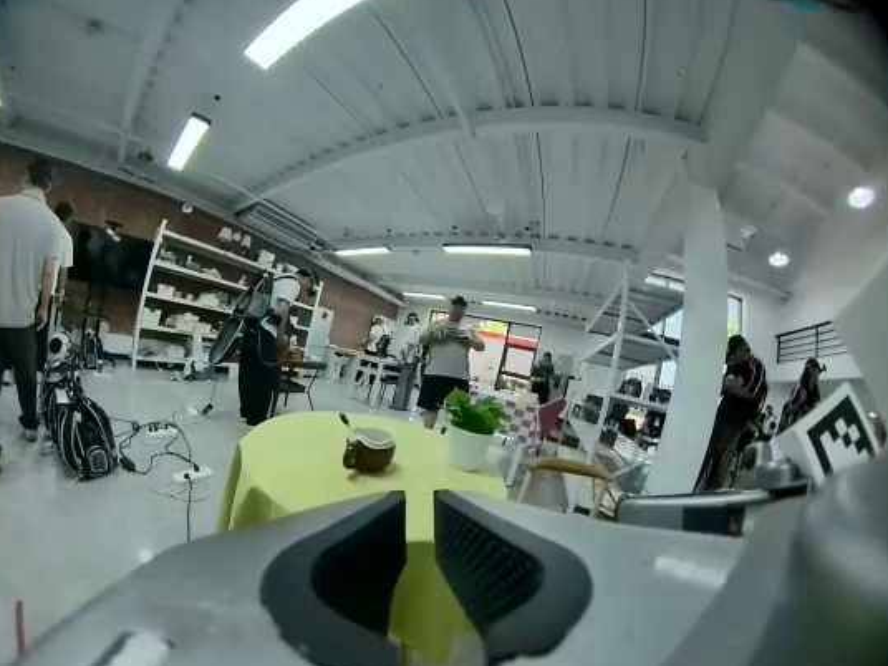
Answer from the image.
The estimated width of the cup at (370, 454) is 8.8 centimeters.
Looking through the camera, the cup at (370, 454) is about 43.1 centimeters away.
